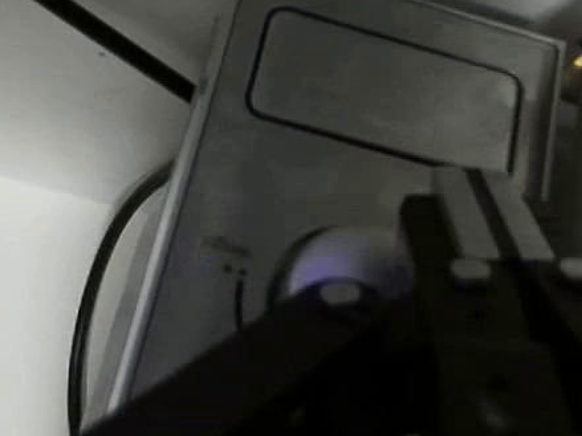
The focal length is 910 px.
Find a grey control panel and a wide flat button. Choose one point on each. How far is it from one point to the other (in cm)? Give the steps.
Grey control panel: pixel (306, 174), depth ≈ 19.0 cm
Wide flat button: pixel (386, 86), depth ≈ 20.2 cm
Difference in the image plane ≈ 2.6 cm
Depth difference = 20.2 - 19.0 = 1.2 cm
Distance = √(difference in the image plane² + depth difference²) = √(2.6² + 1.2²) = 2.9 cm
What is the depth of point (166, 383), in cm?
10.4
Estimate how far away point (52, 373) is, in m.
0.460
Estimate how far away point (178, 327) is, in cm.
17.4
